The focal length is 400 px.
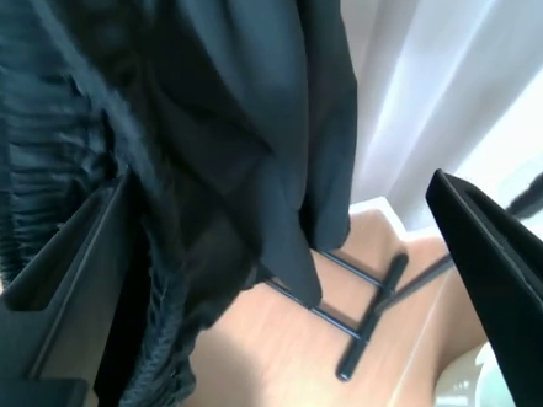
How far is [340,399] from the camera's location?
0.993 metres

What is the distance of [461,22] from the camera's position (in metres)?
0.617

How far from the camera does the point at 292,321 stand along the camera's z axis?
108.2 centimetres

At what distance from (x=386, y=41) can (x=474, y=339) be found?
2.608 ft

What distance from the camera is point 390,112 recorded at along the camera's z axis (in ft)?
2.795

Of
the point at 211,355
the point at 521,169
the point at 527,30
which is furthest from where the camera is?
the point at 211,355

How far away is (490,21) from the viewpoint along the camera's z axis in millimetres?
592

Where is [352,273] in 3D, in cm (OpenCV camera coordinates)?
(22.3, 19.5, 111.5)

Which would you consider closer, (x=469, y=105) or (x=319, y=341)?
(x=469, y=105)

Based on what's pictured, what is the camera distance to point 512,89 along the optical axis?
0.657 meters

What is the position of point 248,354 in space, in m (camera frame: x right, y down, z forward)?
(-0.064, 0.401, 1.051)

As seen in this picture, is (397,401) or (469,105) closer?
(469,105)

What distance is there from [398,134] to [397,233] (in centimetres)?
37.6

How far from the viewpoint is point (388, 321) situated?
1.063 metres

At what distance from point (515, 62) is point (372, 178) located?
0.500 metres

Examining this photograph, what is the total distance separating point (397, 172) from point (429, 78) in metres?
0.318

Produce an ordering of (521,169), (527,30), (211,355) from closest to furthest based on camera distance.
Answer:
(527,30), (521,169), (211,355)

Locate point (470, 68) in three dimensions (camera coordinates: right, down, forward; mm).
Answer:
(331, -225, 671)

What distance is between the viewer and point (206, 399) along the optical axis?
99.7cm

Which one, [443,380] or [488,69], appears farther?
[443,380]

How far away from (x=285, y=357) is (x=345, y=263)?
29.9cm

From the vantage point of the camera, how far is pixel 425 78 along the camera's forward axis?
28.94 inches

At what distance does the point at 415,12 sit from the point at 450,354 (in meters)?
0.823
